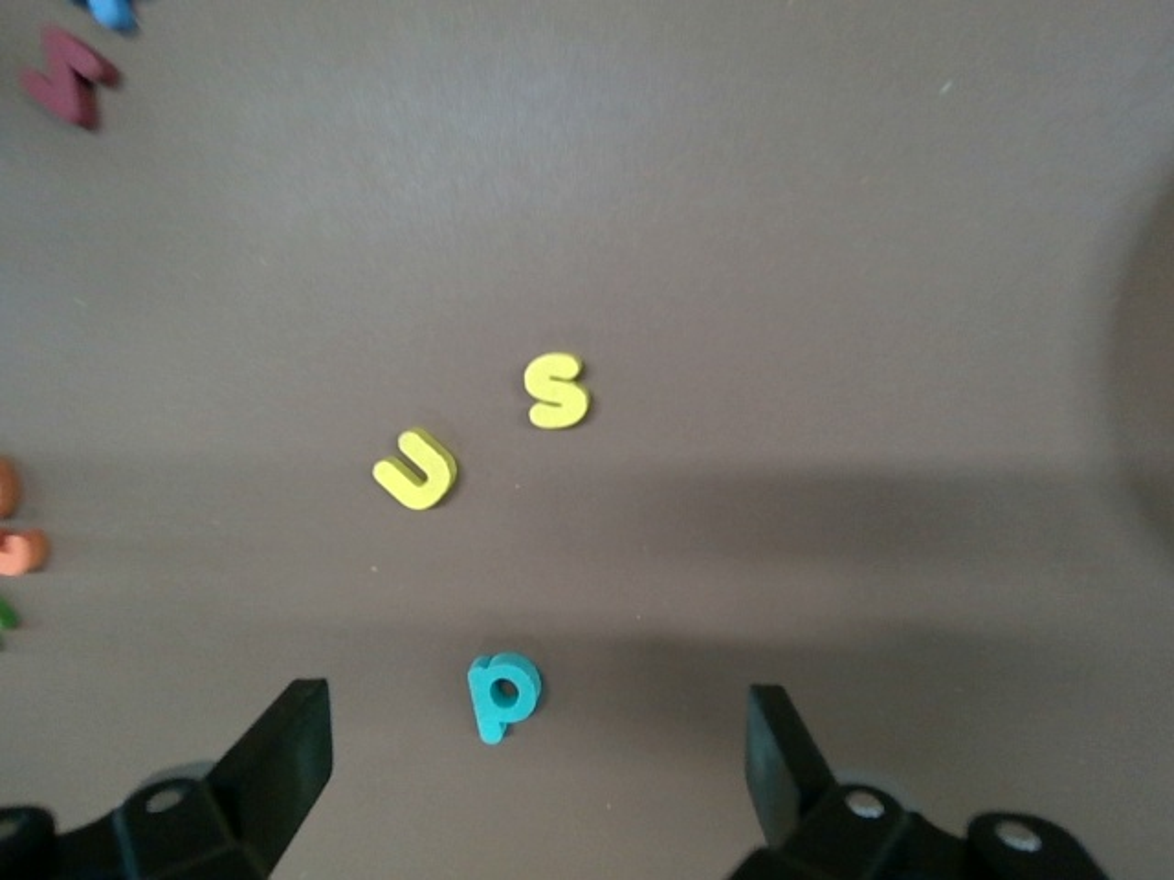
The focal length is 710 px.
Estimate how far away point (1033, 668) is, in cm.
24.5
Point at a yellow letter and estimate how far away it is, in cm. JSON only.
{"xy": [564, 402], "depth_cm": 23.7}
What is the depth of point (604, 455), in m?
0.247
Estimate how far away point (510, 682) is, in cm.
26.7
